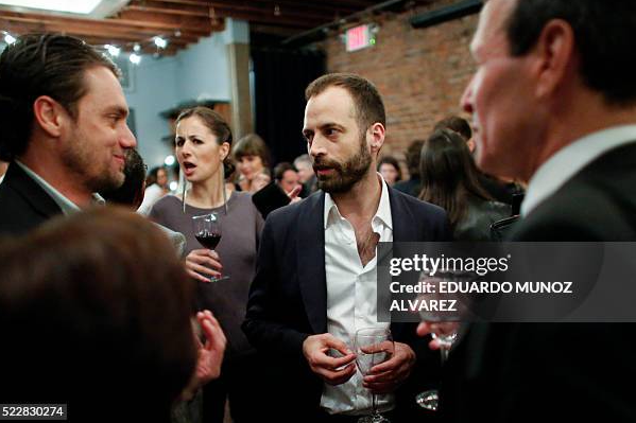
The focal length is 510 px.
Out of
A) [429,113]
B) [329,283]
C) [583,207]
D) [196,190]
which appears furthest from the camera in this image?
[429,113]

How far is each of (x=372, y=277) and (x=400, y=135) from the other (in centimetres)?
614

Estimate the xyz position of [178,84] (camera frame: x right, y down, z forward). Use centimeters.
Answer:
(-264, -242, 960)

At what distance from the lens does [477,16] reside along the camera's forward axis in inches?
253

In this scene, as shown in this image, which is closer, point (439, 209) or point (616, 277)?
point (616, 277)

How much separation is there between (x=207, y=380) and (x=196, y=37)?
7992 millimetres

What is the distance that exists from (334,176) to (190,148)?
3.46 feet

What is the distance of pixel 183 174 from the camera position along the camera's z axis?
8.27 ft

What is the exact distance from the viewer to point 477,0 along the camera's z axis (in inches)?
221

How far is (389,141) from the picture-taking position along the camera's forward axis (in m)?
7.73

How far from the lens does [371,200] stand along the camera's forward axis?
69.9 inches

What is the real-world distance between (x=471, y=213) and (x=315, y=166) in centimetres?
117

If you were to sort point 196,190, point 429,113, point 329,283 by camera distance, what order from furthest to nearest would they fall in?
point 429,113
point 196,190
point 329,283

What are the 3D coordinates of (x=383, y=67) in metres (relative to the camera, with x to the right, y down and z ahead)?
(1.00, -2.19, 7.66)

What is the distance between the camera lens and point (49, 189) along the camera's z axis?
3.71 ft

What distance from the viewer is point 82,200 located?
1245 millimetres

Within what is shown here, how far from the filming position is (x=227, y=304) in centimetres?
225

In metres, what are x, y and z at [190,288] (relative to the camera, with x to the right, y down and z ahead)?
(-0.17, 0.11, 0.69)

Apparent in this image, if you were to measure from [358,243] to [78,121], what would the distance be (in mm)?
920

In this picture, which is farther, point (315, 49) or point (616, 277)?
point (315, 49)

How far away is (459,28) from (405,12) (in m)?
0.94

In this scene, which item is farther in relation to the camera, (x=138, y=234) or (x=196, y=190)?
(x=196, y=190)

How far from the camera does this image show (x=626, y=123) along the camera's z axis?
0.69m
